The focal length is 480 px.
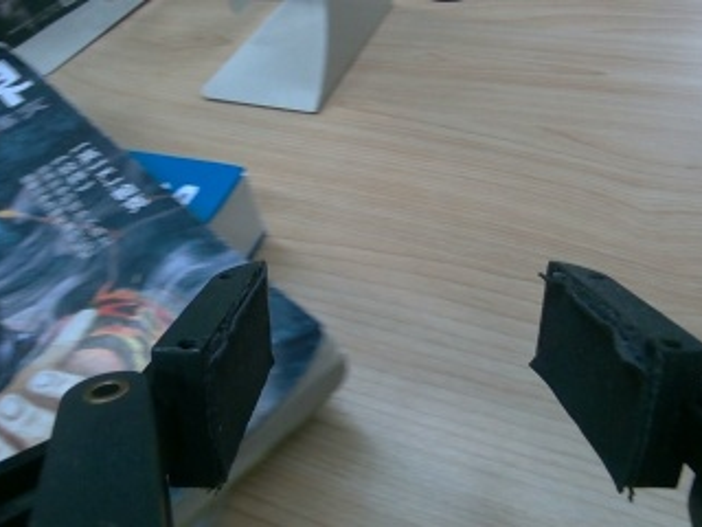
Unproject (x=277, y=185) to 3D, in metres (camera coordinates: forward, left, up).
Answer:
(0.243, 0.037, 0.039)

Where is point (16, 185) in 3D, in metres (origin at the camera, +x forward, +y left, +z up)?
(0.185, 0.128, 0.030)

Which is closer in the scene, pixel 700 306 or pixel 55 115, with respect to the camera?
pixel 700 306

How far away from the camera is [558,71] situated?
0.270 meters

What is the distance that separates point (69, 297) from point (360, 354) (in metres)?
0.099

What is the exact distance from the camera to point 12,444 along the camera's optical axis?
11.7 cm

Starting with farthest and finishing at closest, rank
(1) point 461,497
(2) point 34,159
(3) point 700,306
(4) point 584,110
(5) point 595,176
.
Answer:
(4) point 584,110 > (5) point 595,176 > (2) point 34,159 > (3) point 700,306 > (1) point 461,497

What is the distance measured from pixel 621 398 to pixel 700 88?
0.249m

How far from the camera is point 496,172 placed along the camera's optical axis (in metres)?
0.228

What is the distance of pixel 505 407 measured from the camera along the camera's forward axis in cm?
16.1

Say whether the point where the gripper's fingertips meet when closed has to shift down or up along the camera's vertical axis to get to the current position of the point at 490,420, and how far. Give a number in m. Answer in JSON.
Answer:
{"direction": "down", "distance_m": 0.047}

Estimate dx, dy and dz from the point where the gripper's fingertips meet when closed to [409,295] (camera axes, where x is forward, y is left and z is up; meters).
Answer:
(0.081, -0.011, -0.006)

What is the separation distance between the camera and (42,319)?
14.2cm

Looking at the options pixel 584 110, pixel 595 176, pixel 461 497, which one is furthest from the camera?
pixel 584 110

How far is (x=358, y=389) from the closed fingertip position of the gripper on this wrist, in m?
0.073

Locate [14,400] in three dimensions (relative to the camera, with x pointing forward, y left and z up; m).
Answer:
(0.126, 0.088, -0.036)

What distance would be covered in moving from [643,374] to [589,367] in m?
0.016

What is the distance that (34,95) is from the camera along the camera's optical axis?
226mm

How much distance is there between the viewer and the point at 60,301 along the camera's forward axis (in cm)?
14.6

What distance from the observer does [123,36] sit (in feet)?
1.206

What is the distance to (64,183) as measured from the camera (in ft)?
0.596

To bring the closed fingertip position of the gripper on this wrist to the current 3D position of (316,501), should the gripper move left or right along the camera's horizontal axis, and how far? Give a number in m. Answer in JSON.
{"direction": "left", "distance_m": 0.023}

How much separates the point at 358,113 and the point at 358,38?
0.068 m

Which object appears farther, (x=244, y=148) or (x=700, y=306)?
(x=244, y=148)

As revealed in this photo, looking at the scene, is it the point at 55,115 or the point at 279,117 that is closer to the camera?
the point at 55,115

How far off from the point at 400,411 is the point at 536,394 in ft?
0.155

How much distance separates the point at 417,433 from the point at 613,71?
0.232 meters
